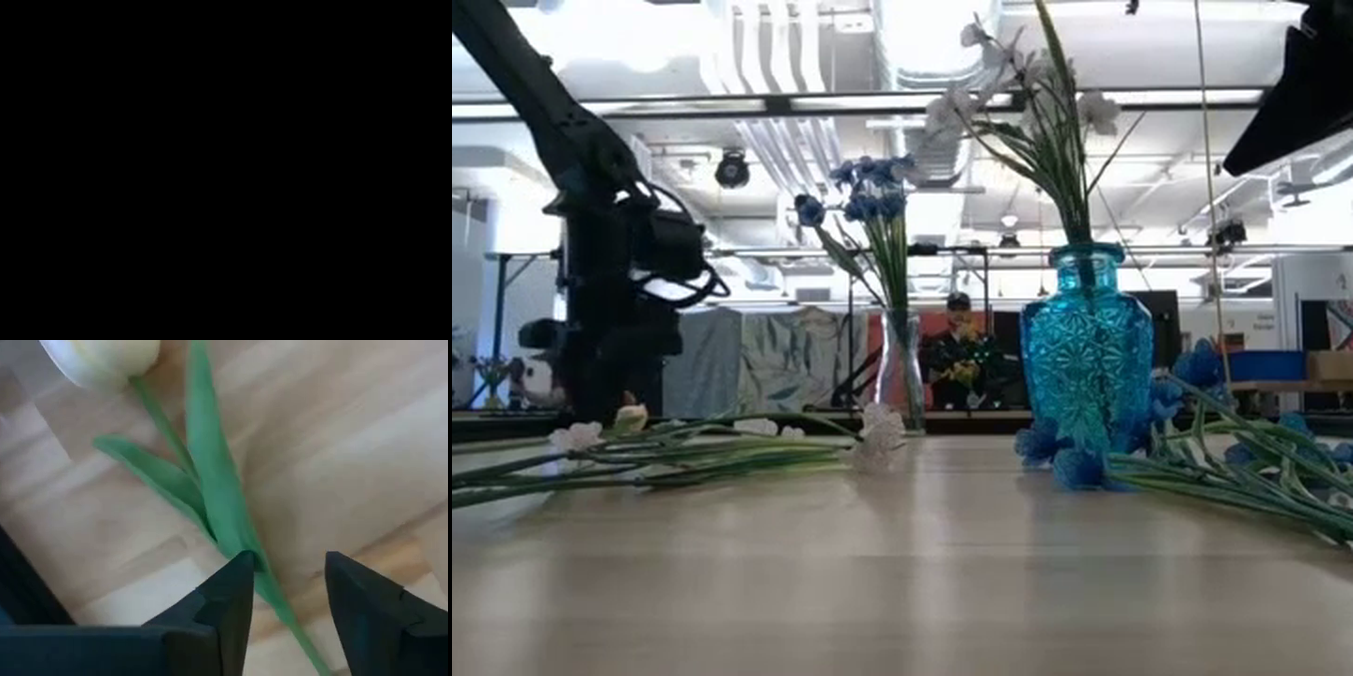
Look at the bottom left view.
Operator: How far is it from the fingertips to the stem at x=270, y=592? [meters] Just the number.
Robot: 0.023
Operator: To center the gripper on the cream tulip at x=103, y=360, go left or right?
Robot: left
